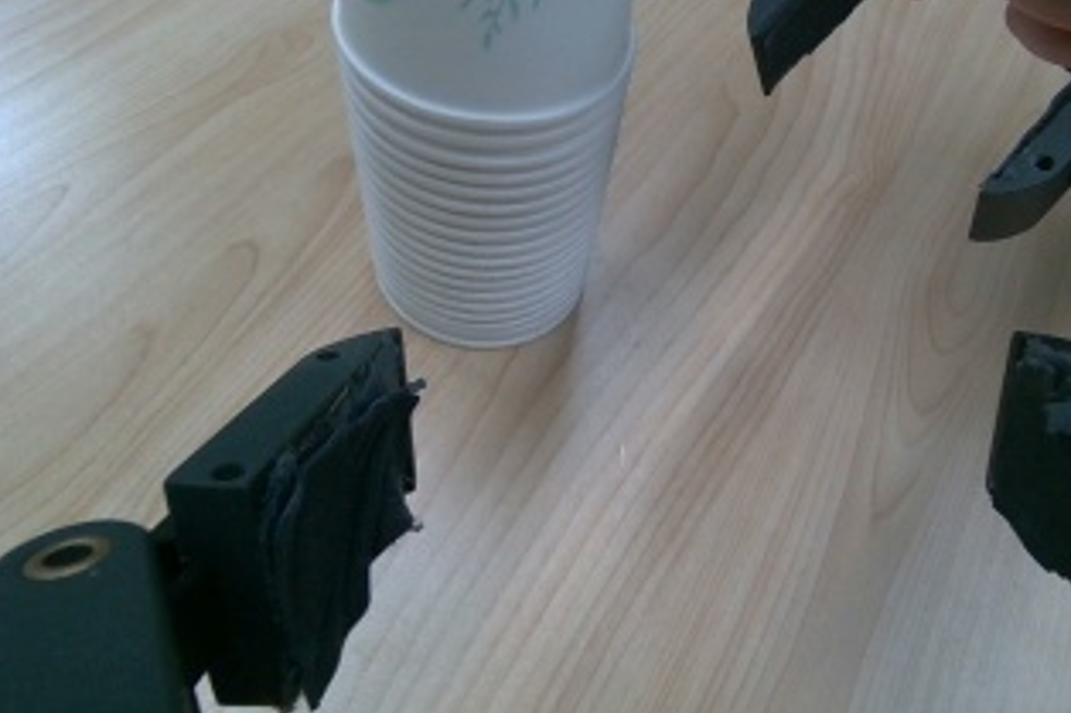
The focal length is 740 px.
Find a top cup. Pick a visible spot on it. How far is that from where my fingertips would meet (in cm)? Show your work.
Where the fingertips would meet: pixel (693, 374), depth ≈ 11.2 cm
Top cup: pixel (489, 28), depth ≈ 14.6 cm
Forward = object depth - fingertip depth = 14.6 - 11.2 = 3.4 cm
Right of the fingertips ≈ -3.7 cm
Down from the fingertips ≈ -6.8 cm
Distance = √(forward² + right² + down²) = √(3.4² + (-3.7)² + (-6.8)²) = 8.5 cm
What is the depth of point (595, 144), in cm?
18.5
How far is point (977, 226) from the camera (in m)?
0.15
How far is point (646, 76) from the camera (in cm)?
32.3
